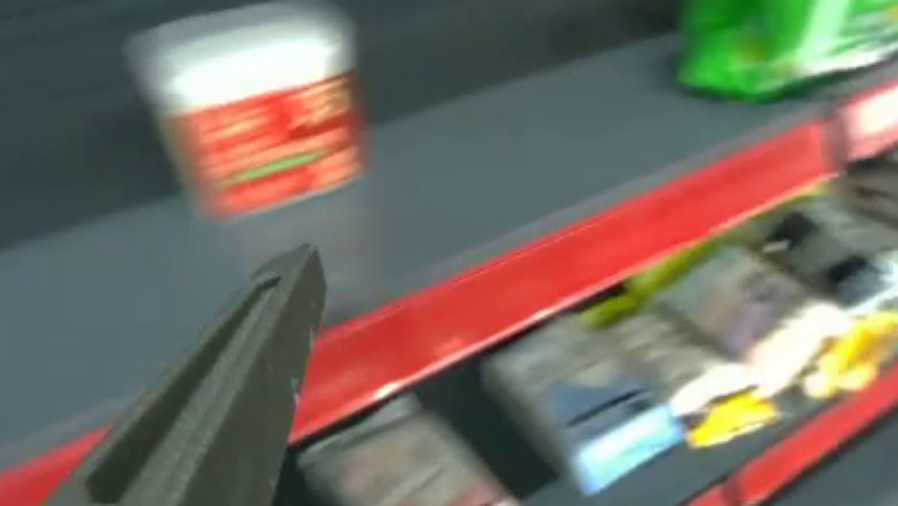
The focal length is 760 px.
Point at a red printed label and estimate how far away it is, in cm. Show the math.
Position in the image: (269, 143)
Endpoints: (190, 170), (358, 128)
Span in pixels = sqrt((358 - 190)^2 + (170 - 128)^2) = 173 px
Real span ≈ 8.7 cm
Distance = focal length * real span / span in pixels = 760 * 8.7 / 173 = 38.2 cm
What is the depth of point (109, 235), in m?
0.411
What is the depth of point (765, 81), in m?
0.465
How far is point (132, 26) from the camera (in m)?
0.516
